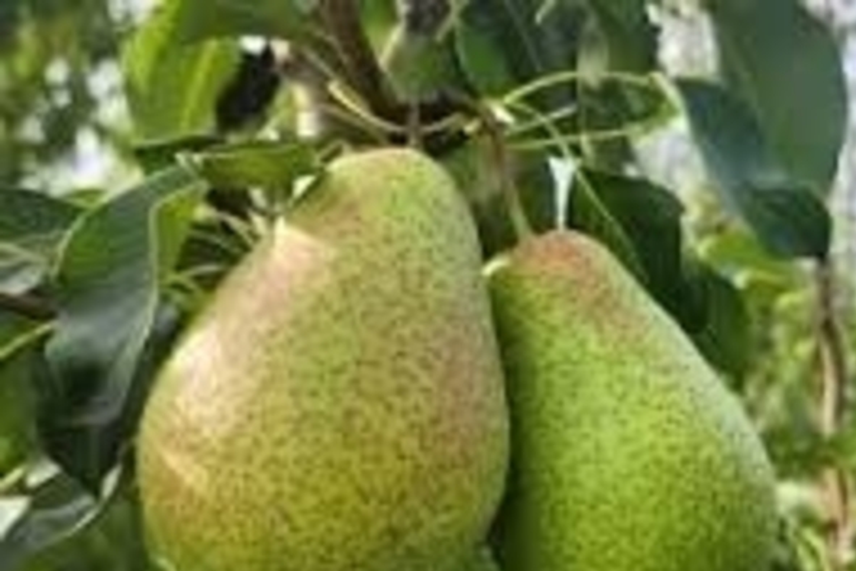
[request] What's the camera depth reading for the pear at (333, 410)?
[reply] About 90.3 centimetres.
